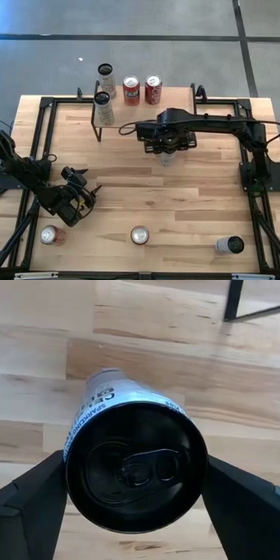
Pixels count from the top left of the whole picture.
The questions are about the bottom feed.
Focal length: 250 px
Q1. Report the depth value at the slim white-and-silver can located at (134, 463). Answer in a sentence.
A1. Seen from the camera, the slim white-and-silver can located at (134, 463) lies at a depth of 9 cm.

